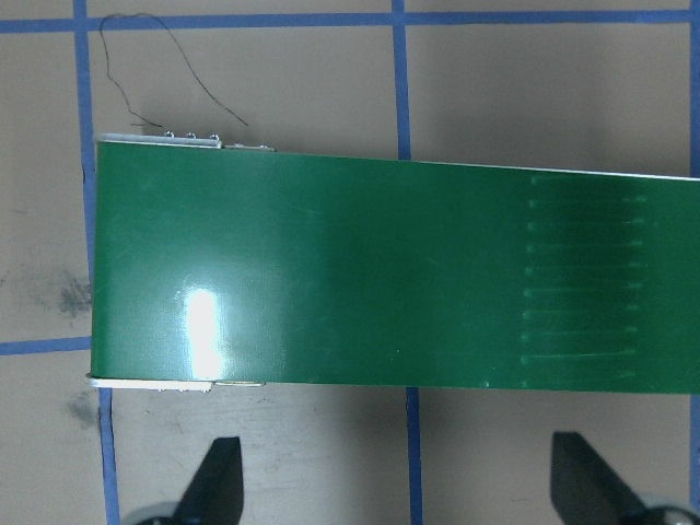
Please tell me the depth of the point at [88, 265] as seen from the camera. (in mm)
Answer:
about 391 millimeters
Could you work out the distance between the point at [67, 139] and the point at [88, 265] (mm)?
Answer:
about 97 millimeters
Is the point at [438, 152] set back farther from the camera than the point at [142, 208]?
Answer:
yes
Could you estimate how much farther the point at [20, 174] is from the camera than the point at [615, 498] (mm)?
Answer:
about 274 millimeters
